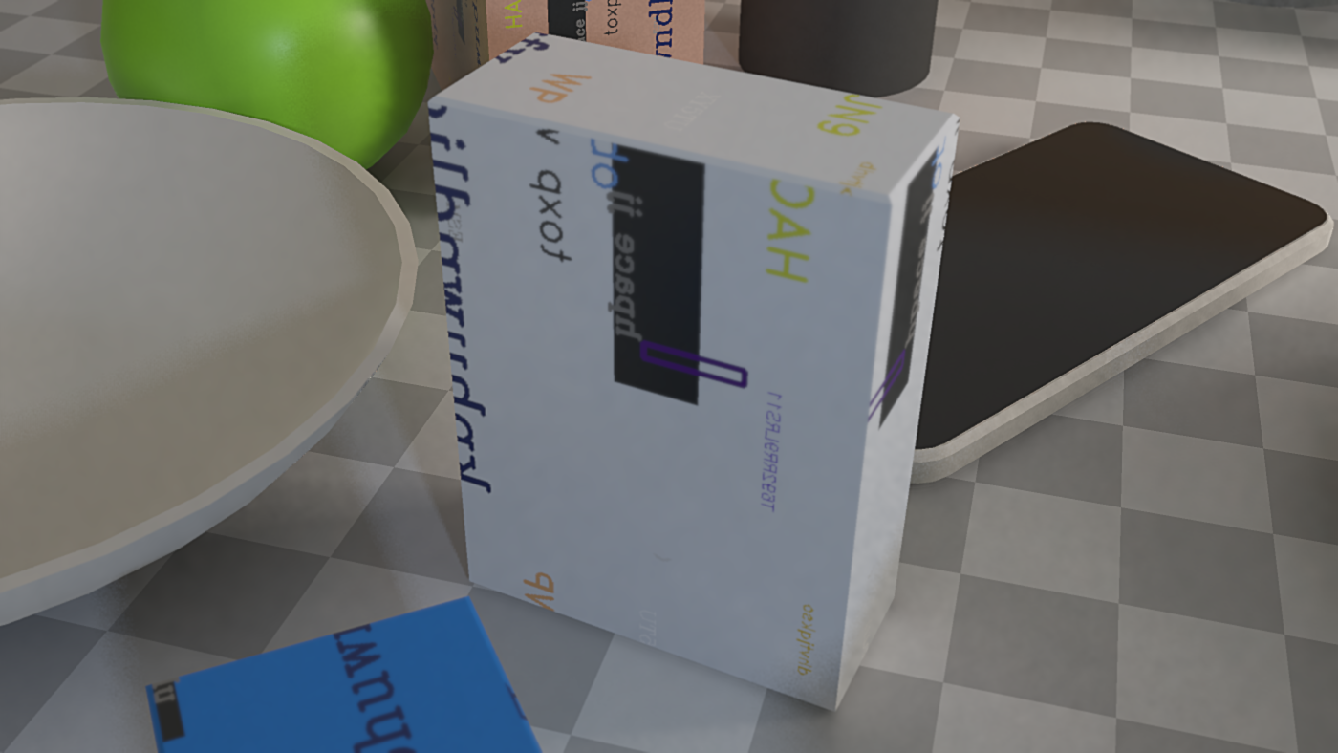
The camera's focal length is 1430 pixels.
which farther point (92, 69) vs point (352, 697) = point (92, 69)
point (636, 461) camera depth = 21.6 centimeters
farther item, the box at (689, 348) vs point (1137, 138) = point (1137, 138)
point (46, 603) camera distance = 20.8 centimeters
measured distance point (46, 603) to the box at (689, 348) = 10.1 centimeters
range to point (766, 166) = 18.1 centimeters
